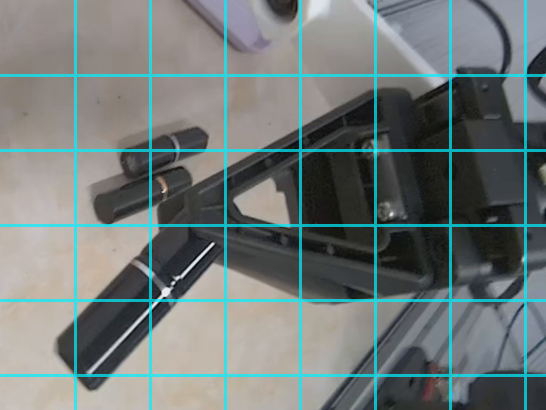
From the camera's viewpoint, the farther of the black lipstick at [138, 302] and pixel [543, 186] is pixel [543, 186].
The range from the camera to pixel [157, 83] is 42.0 centimeters.
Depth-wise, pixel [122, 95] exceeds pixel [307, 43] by 14.2 centimeters.
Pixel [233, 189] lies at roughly 19.9 centimeters from the camera.
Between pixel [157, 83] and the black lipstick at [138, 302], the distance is 26.7 centimeters.
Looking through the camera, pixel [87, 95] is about 36.3 centimeters away.
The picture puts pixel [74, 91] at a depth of 35.5 centimeters.
